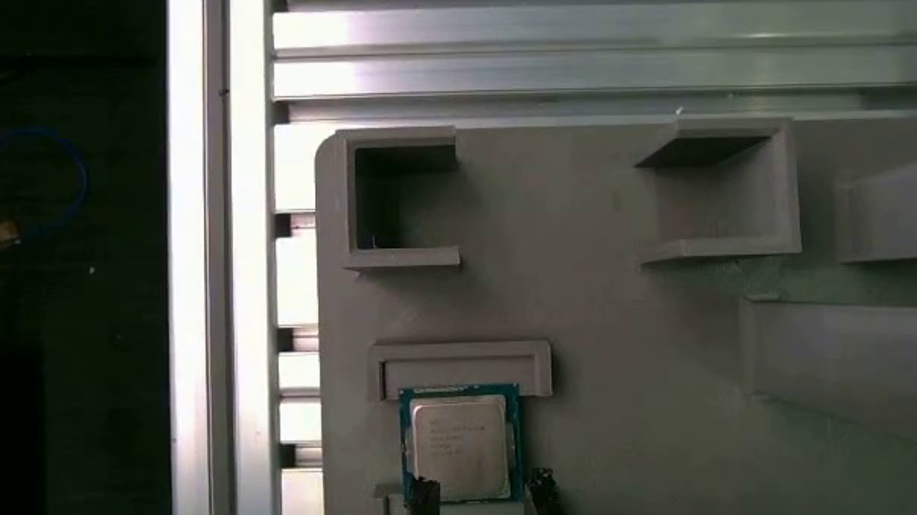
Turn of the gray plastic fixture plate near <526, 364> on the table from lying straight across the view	1°
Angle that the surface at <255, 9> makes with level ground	0°
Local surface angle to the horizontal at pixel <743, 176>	88°
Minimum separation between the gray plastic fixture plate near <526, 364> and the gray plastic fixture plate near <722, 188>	4.0 cm
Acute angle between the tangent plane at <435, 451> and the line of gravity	89°
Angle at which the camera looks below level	87°
